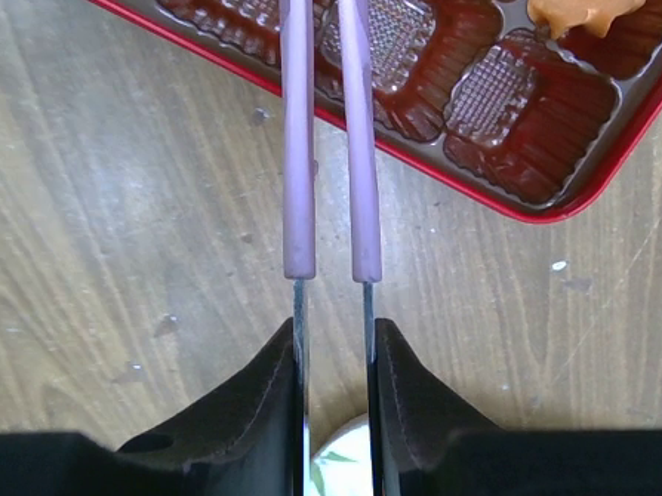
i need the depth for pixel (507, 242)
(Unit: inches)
9.4 inches
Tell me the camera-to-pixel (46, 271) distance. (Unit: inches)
8.8 inches
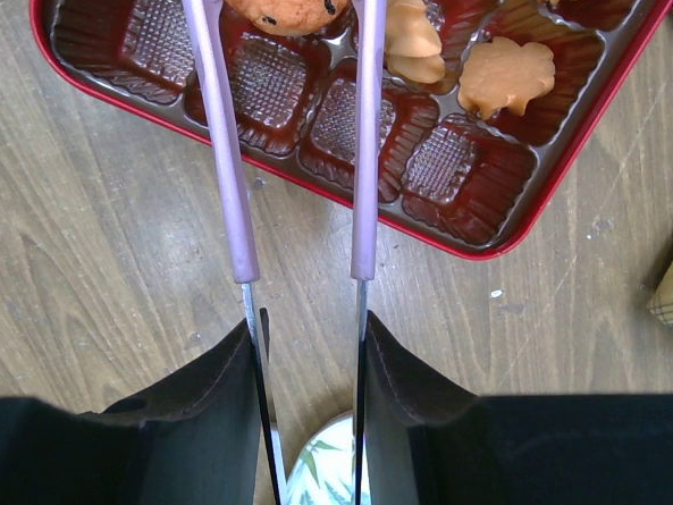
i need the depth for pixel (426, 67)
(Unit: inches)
6.4 inches
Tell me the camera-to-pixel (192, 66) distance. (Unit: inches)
7.5 inches
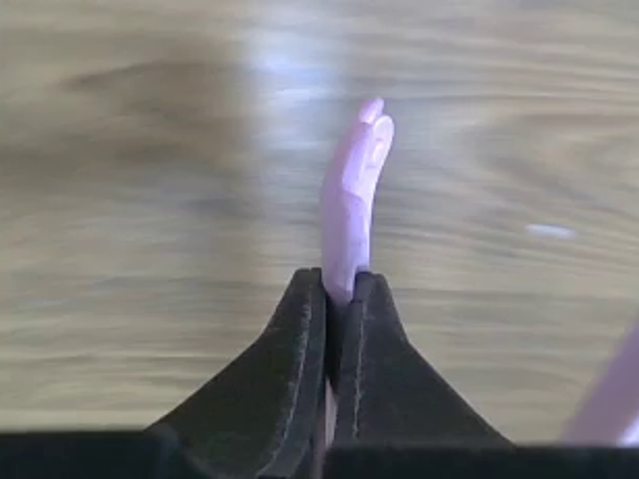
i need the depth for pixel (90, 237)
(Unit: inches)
7.1 inches
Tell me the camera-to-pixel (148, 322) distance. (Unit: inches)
7.7 inches
